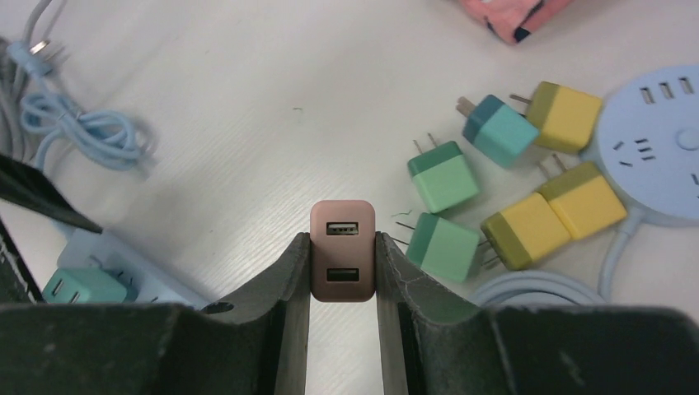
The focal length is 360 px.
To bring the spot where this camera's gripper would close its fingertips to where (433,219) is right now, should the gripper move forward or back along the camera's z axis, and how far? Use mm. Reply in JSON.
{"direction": "forward", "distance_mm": 108}

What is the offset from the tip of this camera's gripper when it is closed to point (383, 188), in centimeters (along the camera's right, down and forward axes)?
(3.2, -2.6, 14.8)

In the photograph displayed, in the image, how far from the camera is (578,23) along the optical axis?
0.29 meters

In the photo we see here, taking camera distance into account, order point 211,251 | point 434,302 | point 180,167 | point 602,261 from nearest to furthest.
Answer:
point 434,302 < point 602,261 < point 211,251 < point 180,167

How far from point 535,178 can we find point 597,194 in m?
0.04

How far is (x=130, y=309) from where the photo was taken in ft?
0.11

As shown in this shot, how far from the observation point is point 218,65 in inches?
14.04

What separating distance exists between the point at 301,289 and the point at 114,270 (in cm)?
27.5

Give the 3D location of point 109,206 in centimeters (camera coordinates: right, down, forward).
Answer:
(-23.6, 0.7, 35.0)

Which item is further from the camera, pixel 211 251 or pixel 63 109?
pixel 63 109

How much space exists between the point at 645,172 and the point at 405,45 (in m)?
0.21

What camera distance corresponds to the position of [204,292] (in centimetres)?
31.2

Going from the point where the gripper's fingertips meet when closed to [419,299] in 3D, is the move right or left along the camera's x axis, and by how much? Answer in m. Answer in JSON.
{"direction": "right", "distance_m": 0.018}

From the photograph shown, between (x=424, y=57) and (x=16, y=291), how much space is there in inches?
17.91

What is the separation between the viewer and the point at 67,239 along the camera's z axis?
35.3 cm

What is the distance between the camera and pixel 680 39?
273 mm

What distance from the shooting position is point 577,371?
0.03 meters

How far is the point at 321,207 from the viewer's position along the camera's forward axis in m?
0.14

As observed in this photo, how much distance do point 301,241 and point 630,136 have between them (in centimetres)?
24.4

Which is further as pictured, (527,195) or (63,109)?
(63,109)

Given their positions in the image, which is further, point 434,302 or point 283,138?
point 283,138

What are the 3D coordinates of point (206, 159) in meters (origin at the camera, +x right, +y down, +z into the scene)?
(-0.134, -0.038, 0.338)

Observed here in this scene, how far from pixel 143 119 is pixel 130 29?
4.50 inches

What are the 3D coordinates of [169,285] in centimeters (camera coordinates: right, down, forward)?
(-14.7, 7.2, 29.2)

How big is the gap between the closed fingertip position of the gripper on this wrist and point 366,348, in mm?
161

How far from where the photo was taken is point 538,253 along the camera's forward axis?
0.784ft

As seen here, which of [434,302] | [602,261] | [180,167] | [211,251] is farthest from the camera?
[180,167]
